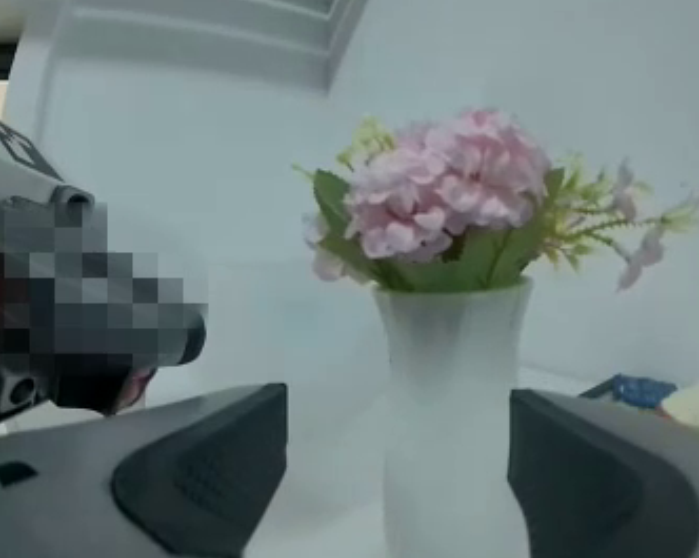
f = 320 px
Prompt: What's the distance to the point at [314, 123] from the camera position? Reply in plain English.
Response: Roughly 107.5 cm.

Prompt: Identify the one closer to the camera: the point at [274, 460] or the point at [588, 327]. Reply in plain English.
Response: The point at [274, 460], it seems.

Prompt: In this picture, how far from the camera is the point at [249, 198]? Reply in plain English.
Response: The point at [249, 198] sits about 98.4 cm away.

Prompt: Check whether the distance from the camera to the point at [662, 89] is below 11 cm.
Response: no

Prompt: Find the depth of the point at [508, 22]. Reply in plain English.
Response: About 44.4 cm.

Prompt: please estimate depth for the point at [278, 319]
Reply in plain English.
Response: 64.5 cm.

